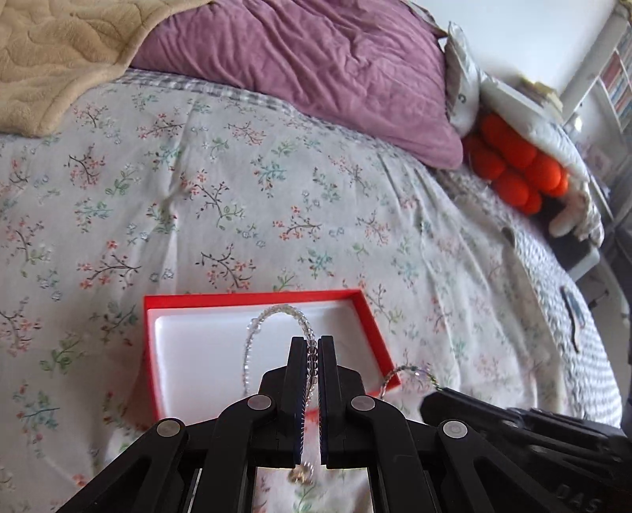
Guess how far the point at (119,301) is from the lens. Answer: 19.7 cm
Guess how far the small gold charm at (301,476) is from the lens. Answer: 18.2 cm
Guess how far the point at (481,92) is from the lens. Answer: 65.8 cm
Guess how far the point at (190,147) is from the lens. Answer: 29.9 cm
Guess how far the point at (79,320) is from the lens. Answer: 17.0 cm
Guess how far the point at (464,294) is from the lens. Answer: 40.1 cm
Judging by depth only, is the point at (527,416) nearer to the viewer than the point at (106,384)? Answer: yes
